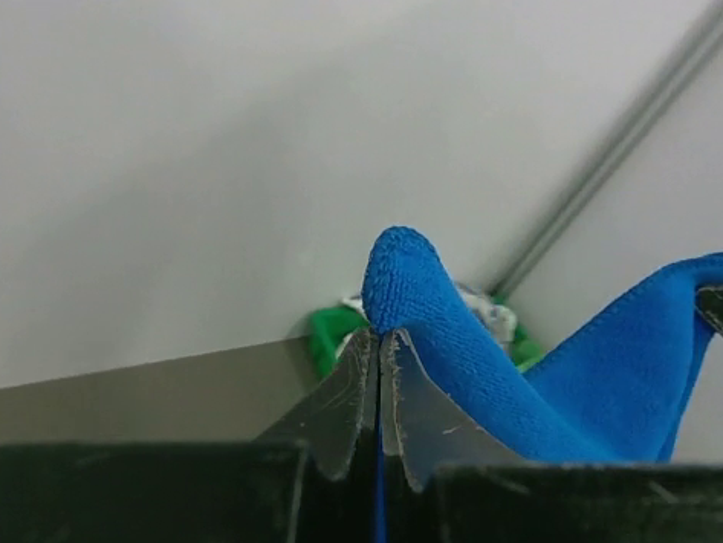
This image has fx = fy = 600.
Input: What's the camera's distance to pixel (x=280, y=357)? [centimeters] Leave out the unit.
Output: 82
Input: Depth ordering question: pixel (x=480, y=159) in front of pixel (x=619, y=225) relative to the camera?
Output: yes
Input: How far would I have to move to get from pixel (x=593, y=266) to pixel (x=280, y=357) in a straight line? [centimeters] Leave out the unit.
Output: 49
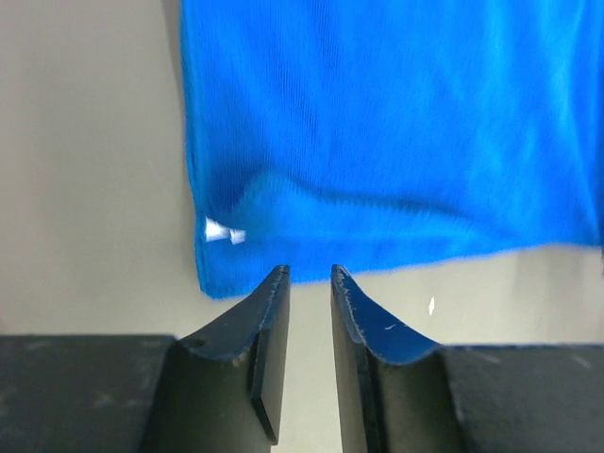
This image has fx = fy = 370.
Input: What's the camera's distance to pixel (x=372, y=321)? [centimeters] Leave out the unit.
Output: 9
Input: Depth ordering question: pixel (x=388, y=318) in front of pixel (x=545, y=394) relative to the camera?
Output: no
Input: How far would I have to move to get from pixel (x=388, y=318) to pixel (x=300, y=343) in a straight line? [centimeters] Leave out the unit.
Output: 13
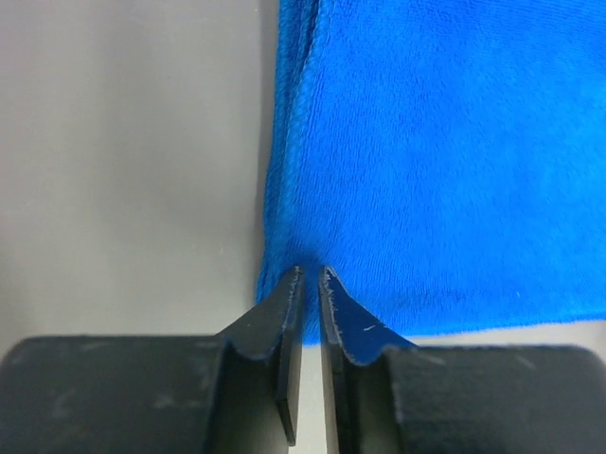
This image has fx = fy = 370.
Input: What's the camera's distance to pixel (x=565, y=156)? [centimeters] Leave out the unit.
Output: 17
Input: Depth ordering question: pixel (x=424, y=69) in front of pixel (x=533, y=434) relative to the camera?
Output: no
Input: How far would I have to move to get from pixel (x=520, y=425) to pixel (x=563, y=32) in a straight line? [centimeters] Leave out the unit.
Output: 18
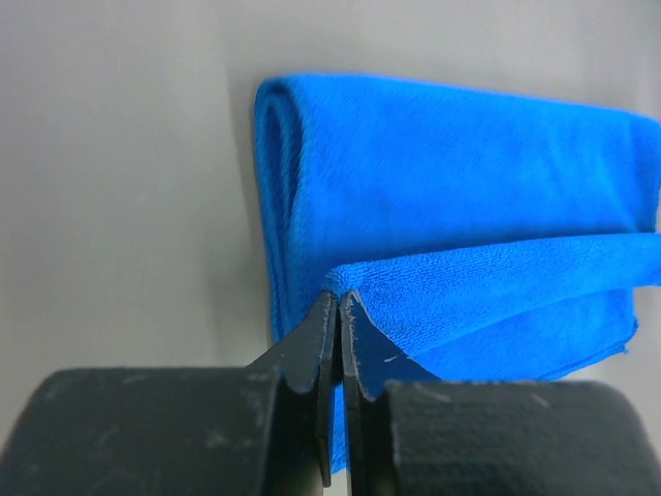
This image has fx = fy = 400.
Input: What's the camera's distance to pixel (x=174, y=337)? [centimeters] Leave out the unit.
Output: 15
Input: Depth ordering question: pixel (x=373, y=42) in front of pixel (x=24, y=184) relative to the camera?
Output: no
Input: How far would I have to move to get from pixel (x=611, y=187) to pixel (x=174, y=337) in a straight line? [centimeters] Leave out the unit.
Output: 29
